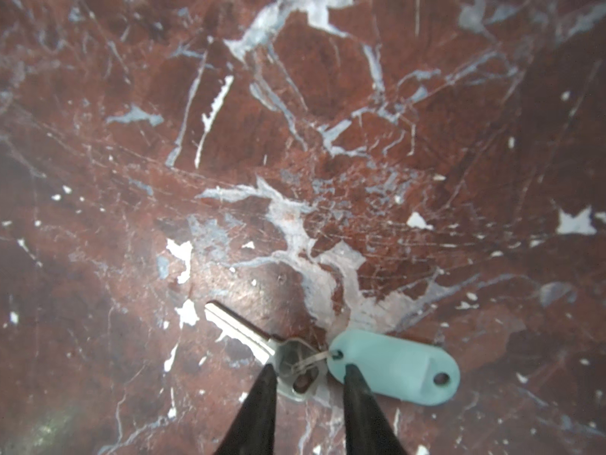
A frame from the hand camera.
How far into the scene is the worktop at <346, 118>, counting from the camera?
86 mm
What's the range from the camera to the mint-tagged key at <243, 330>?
103 mm
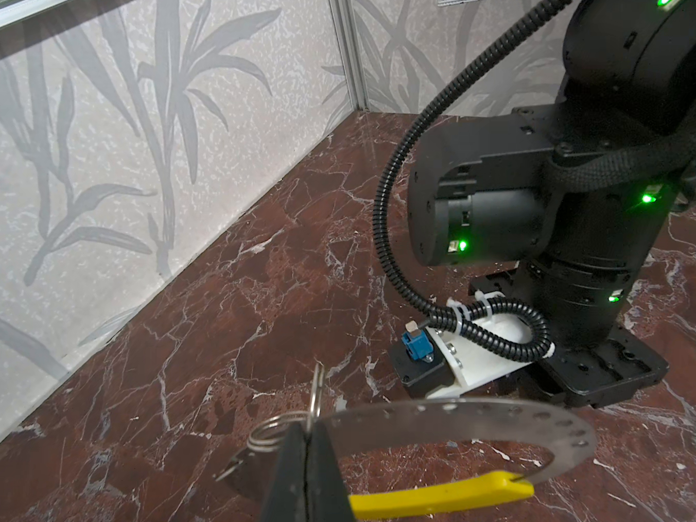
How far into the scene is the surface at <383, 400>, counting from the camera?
364 mm
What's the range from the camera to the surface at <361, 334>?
417 mm
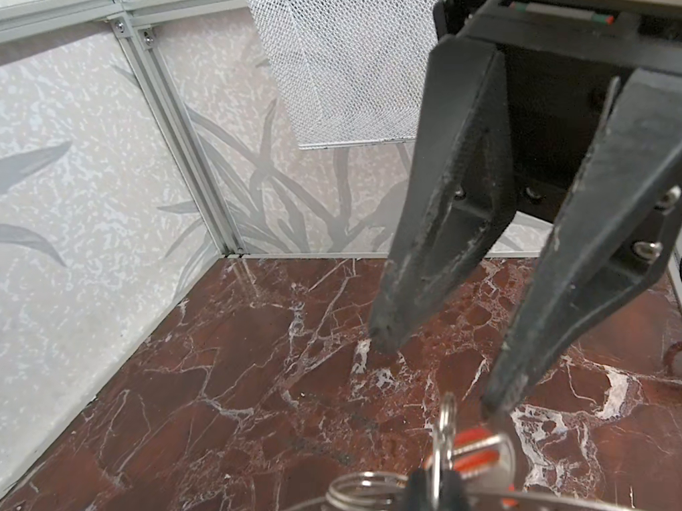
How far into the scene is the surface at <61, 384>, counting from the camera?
655 mm
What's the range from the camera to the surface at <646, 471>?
349 mm
